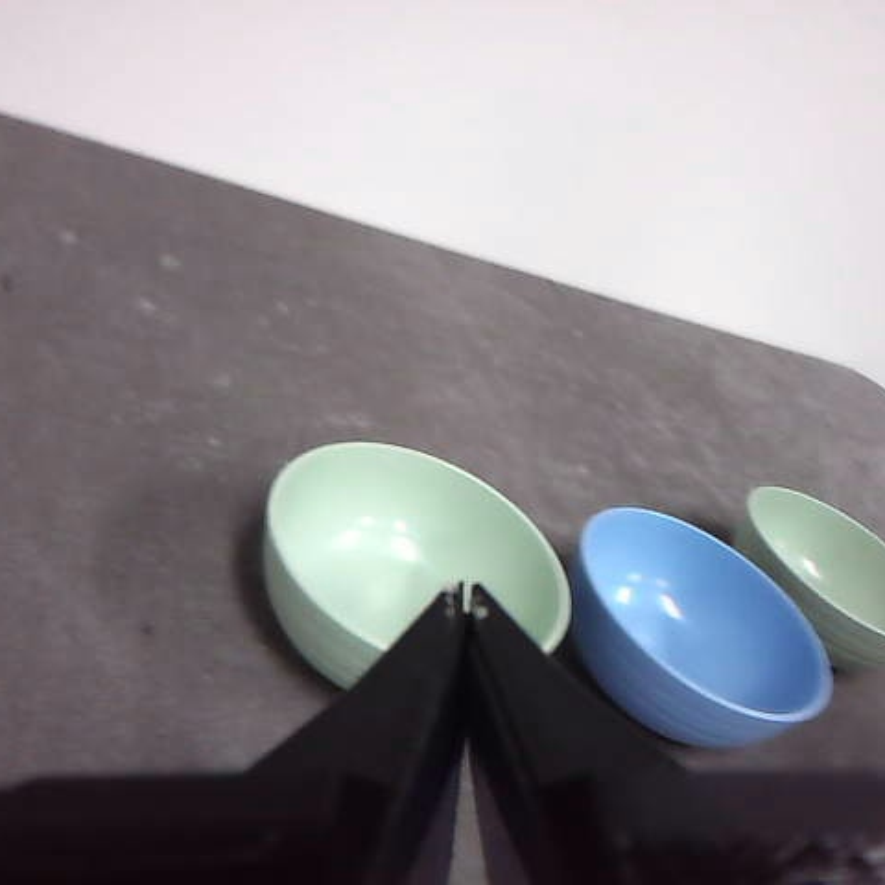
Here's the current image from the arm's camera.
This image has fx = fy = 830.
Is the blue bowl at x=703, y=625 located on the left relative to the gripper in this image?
no
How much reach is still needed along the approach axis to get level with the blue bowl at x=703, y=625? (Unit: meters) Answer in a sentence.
Ignoring sideways offset, the blue bowl at x=703, y=625 is ahead of the fingertips along the gripper's axis by 0.286 m.
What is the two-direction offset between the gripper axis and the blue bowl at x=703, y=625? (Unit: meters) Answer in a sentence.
The alignment correction needed for the blue bowl at x=703, y=625 in gripper coordinates is 0.133 m right and 0.187 m down.
